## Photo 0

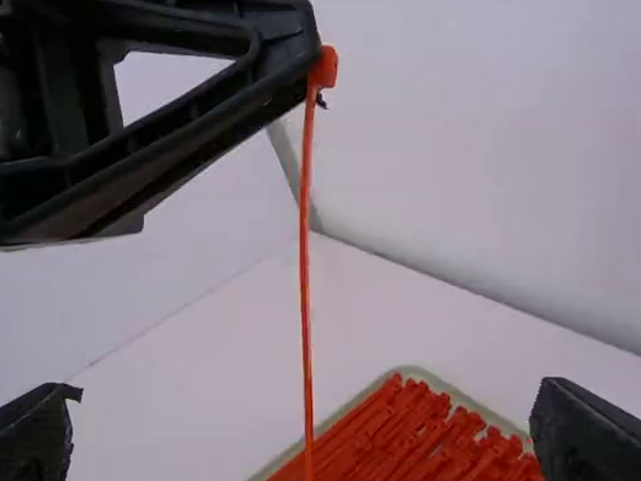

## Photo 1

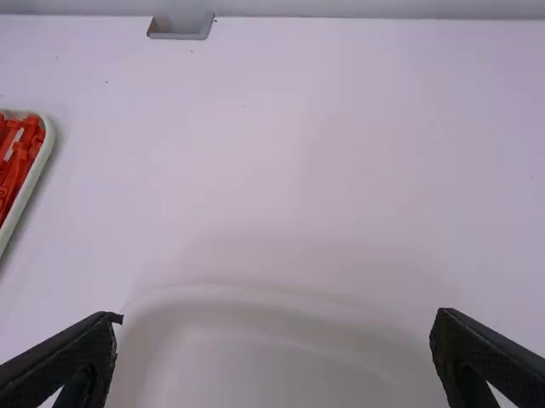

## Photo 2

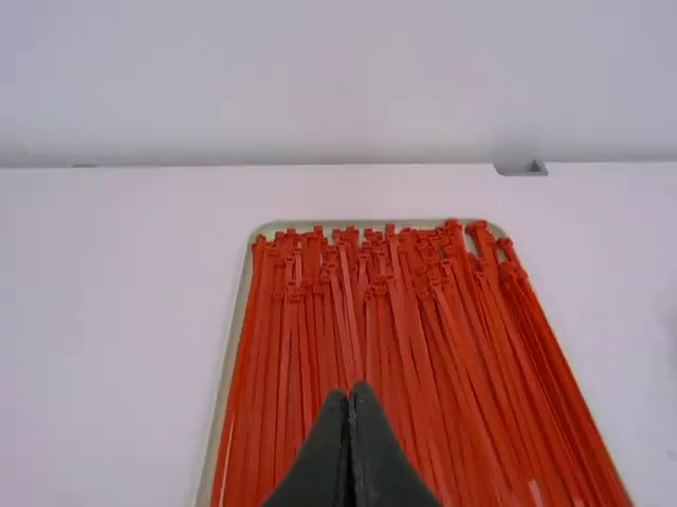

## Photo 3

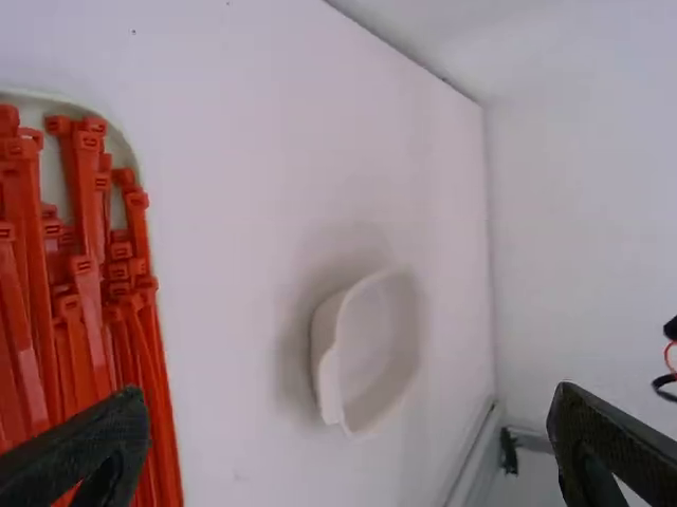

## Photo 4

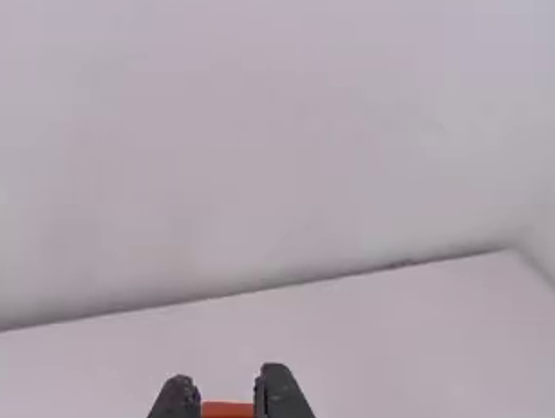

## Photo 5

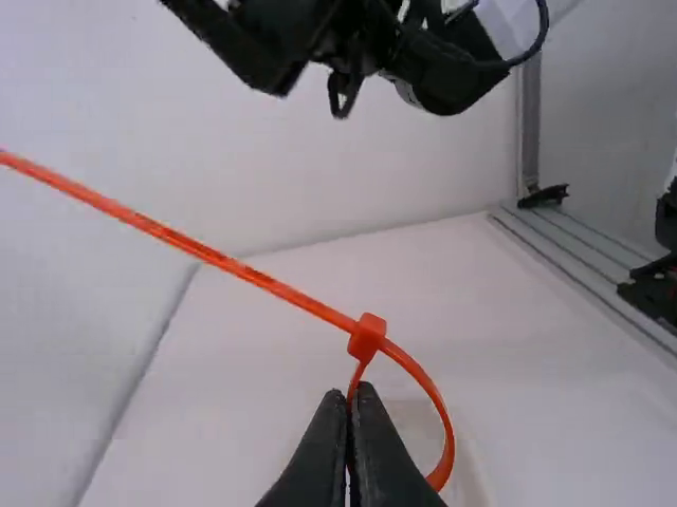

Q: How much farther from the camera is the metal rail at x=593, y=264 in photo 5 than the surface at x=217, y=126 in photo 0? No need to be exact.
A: 0.52 meters
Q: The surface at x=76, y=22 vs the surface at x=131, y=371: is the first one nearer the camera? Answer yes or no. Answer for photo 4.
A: yes
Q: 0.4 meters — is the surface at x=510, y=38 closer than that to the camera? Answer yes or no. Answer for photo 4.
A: no
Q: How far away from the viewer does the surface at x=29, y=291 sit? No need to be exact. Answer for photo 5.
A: 0.46 meters
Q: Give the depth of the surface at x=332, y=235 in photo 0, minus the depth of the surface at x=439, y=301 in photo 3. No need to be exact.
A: 0.22 meters
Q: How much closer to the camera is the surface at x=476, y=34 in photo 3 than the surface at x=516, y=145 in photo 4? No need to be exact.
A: 0.28 meters
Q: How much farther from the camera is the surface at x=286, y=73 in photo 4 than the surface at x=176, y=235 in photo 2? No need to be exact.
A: 0.10 meters
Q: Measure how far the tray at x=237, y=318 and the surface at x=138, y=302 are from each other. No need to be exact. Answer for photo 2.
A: 0.09 meters
